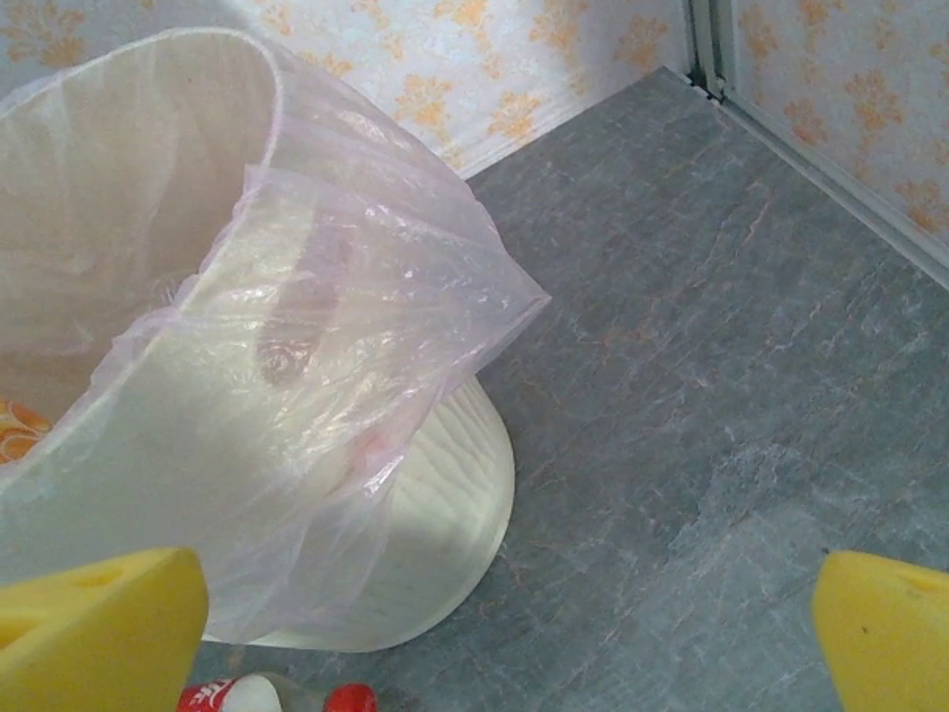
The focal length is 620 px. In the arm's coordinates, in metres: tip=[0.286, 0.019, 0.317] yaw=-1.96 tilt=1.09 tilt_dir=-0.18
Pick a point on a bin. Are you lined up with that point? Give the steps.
Bin: pixel (447, 510)
Where the gripper would land if lowered straight down: (716, 708)
Error right in the image ≈ -0.117 m
Error up in the image ≈ 0.093 m
Image right, in the arm's axes = (cos(yaw), sin(yaw)) = (cos(-1.96), sin(-1.96)) = (-0.379, -0.925)
Image up, in the arm's axes = (-sin(yaw), cos(yaw)) = (0.925, -0.379)
Move = error right · image right + error up · image up = -0.117 · (-0.379, -0.925) + 0.093 · (0.925, -0.379) = (0.130, 0.073) m
Goal = tip + move = (0.286, 0.019) + (0.130, 0.073) = (0.416, 0.092) m
Length of the move = √(0.130² + 0.073²) = 0.149 m
Lined up (within 0.02 m)? 0.149 ≥ 0.02, so no
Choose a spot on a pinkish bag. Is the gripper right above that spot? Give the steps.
Pinkish bag: pixel (361, 306)
Where the gripper would land if lowered straight down: (716, 708)
Error right in the image ≈ -0.071 m
Error up in the image ≈ 0.105 m
Image right, in the arm's axes = (cos(yaw), sin(yaw)) = (cos(-1.96), sin(-1.96)) = (-0.379, -0.925)
Image up, in the arm's axes = (-sin(yaw), cos(yaw)) = (0.925, -0.379)
Move = error right · image right + error up · image up = -0.071 · (-0.379, -0.925) + 0.105 · (0.925, -0.379) = (0.124, 0.026) m
Goal = tip + move = (0.286, 0.019) + (0.124, 0.026) = (0.410, 0.045) m
Length of the move = √(0.124² + 0.026²) = 0.127 m
Lined up (within 0.02 m)? 0.127 ≥ 0.02, so no
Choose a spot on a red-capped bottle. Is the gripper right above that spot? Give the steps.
Red-capped bottle: pixel (349, 708)
Where the gripper would land if lowered straight down: (716, 708)
Error right in the image ≈ -0.199 m
Error up in the image ≈ 0.001 m
Image right, in the arm's axes = (cos(yaw), sin(yaw)) = (cos(-1.96), sin(-1.96)) = (-0.379, -0.925)
Image up, in the arm's axes = (-sin(yaw), cos(yaw)) = (0.925, -0.379)
Move = error right · image right + error up · image up = -0.199 · (-0.379, -0.925) + 0.001 · (0.925, -0.379) = (0.076, 0.184) m
Goal = tip + move = (0.286, 0.019) + (0.076, 0.184) = (0.362, 0.203) m
Length of the move = √(0.076² + 0.184²) = 0.199 m
Lined up (within 0.02 m)? 0.199 ≥ 0.02, so no
